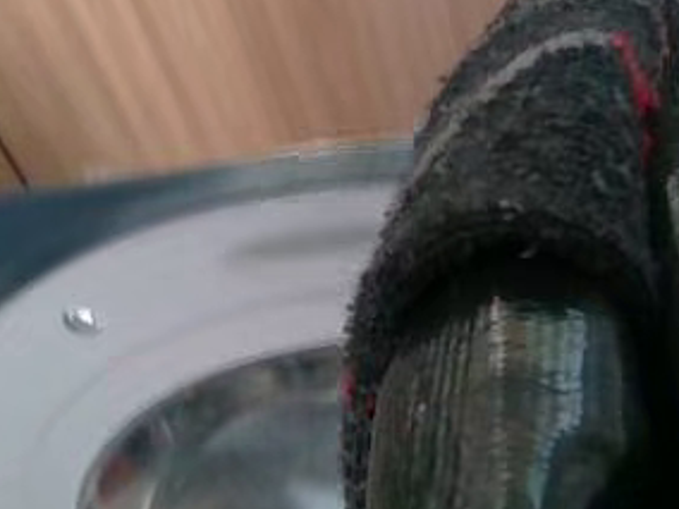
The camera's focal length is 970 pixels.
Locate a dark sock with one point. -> (548, 130)
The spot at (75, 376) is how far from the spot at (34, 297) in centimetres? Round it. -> 4 cm
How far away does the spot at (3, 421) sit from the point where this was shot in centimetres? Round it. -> 40 cm
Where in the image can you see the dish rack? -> There isn't a dish rack in this view.
